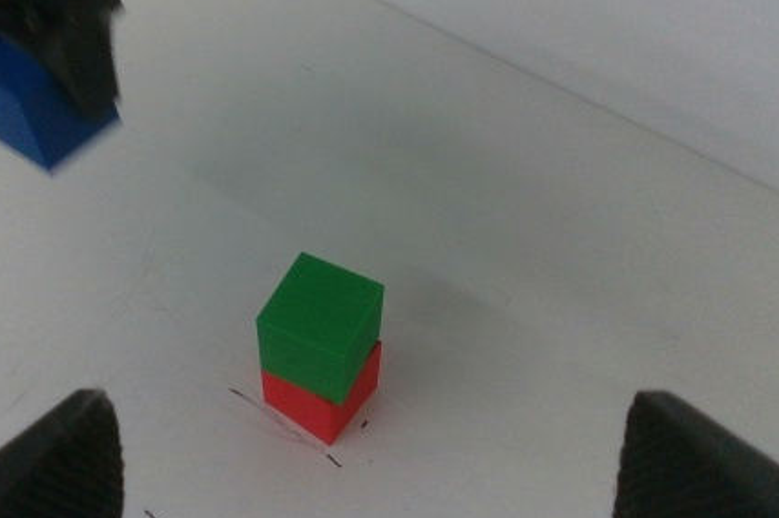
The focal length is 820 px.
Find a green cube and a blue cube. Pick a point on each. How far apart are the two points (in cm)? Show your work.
Green cube: pixel (320, 316), depth ≈ 41.6 cm
Blue cube: pixel (31, 119), depth ≈ 38.1 cm
Difference in the image plane ≈ 16.3 cm
Depth difference = 41.6 - 38.1 = 3.5 cm
Straight-line distance = sqrt(difference in the image plane^2 + depth difference^2) = sqrt(16.3^2 + 3.5^2) = 16.7 cm
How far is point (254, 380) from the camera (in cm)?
50.5
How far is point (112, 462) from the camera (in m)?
0.11
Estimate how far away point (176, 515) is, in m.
0.45
